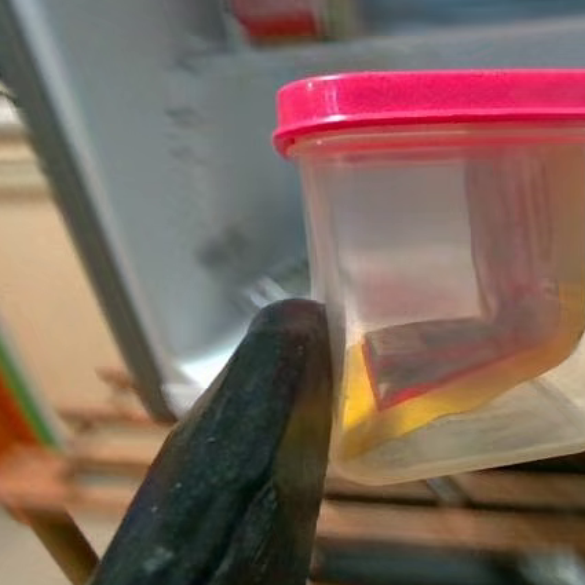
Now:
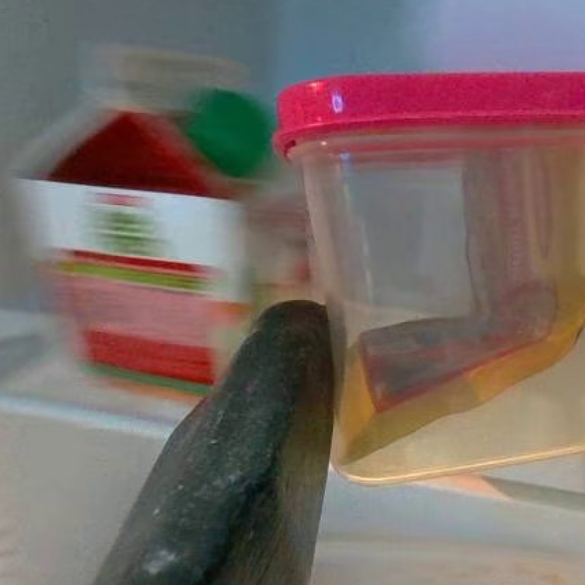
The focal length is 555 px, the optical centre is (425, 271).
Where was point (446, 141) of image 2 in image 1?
moved
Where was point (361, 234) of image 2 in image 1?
moved
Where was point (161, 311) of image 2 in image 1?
[325, 3]
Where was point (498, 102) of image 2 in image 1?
moved
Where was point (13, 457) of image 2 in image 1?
[249, 139]
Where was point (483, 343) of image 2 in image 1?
moved
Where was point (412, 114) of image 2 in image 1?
moved
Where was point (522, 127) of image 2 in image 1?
moved
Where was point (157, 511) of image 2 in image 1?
on the gripper
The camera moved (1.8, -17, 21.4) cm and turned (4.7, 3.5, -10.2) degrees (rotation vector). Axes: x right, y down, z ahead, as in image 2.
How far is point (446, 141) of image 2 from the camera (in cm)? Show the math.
Same point in image 1: it moved, so can't triangulate
Depth ≈ 8.5 cm
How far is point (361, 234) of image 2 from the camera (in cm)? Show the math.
Same point in image 1: it moved, so can't triangulate
Depth ≈ 9.2 cm
